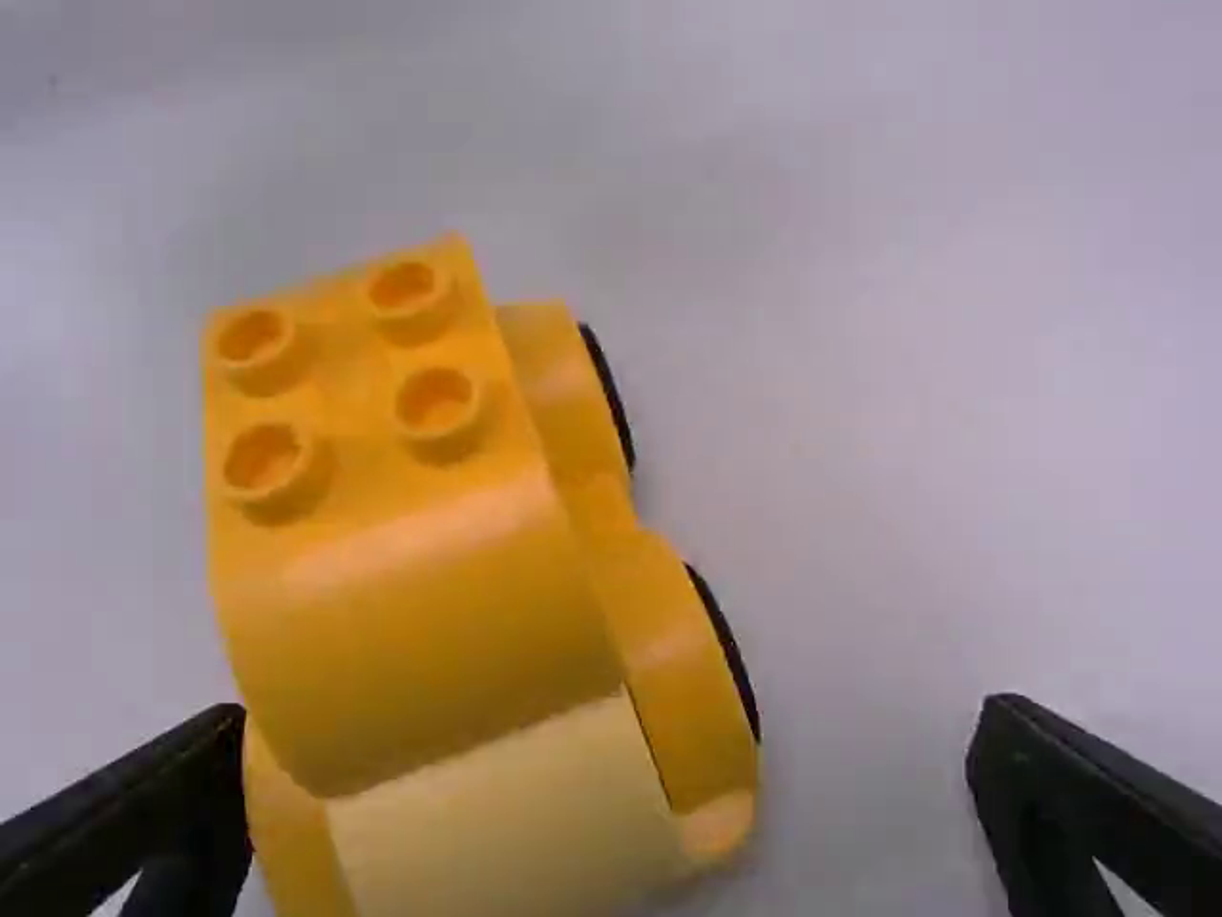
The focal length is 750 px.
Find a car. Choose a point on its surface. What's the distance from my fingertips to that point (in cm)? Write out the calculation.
Where the fingertips would meet: pixel (618, 742), depth ≈ 9.5 cm
Car: pixel (440, 575), depth ≈ 6.9 cm
Ahead = object depth − fingertip depth = 6.9 − 9.5 = -2.6 cm
Right of the fingertips ≈ -1.7 cm
Down from the fingertips ≈ -2.5 cm
Straight-line distance = √(ahead² + right² + down²) = √((-2.6)² + (-1.7)² + (-2.5)²) = 4.0 cm
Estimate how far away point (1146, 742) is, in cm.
10.4
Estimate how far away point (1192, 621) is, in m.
0.112
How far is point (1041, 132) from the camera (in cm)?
17.7
